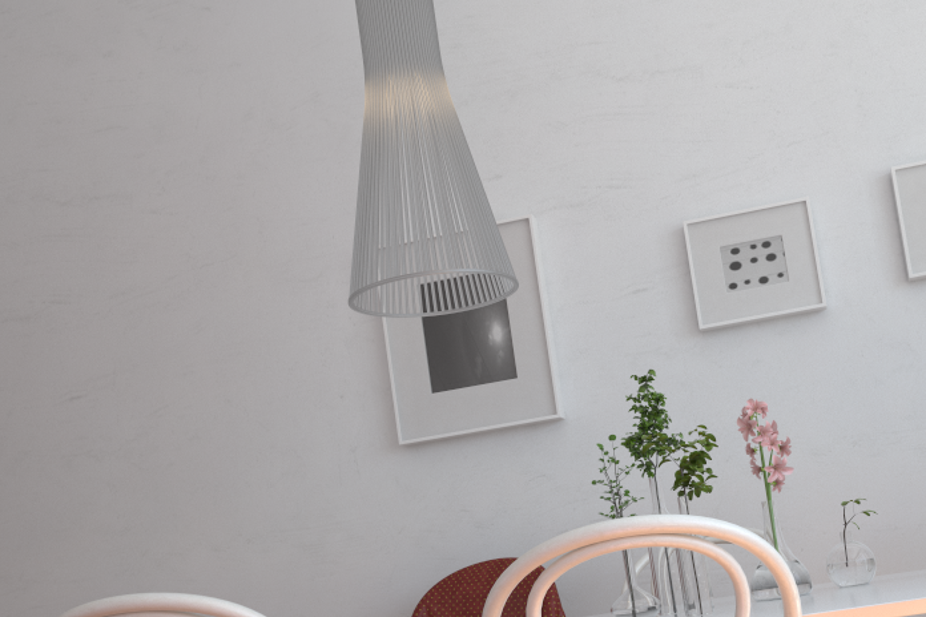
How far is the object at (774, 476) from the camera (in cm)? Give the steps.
Edge pixels: (762, 401), (779, 597)
Physical size: about 33.7 cm
Size in the image = sqrt((779 - 762)^2 + (597 - 401)^2) = 197 px
Focal length: about 1180 px
Distance from the camera = focal length * physical size / size in the image = 1180 * 33.7 / 197 = 201.9 cm
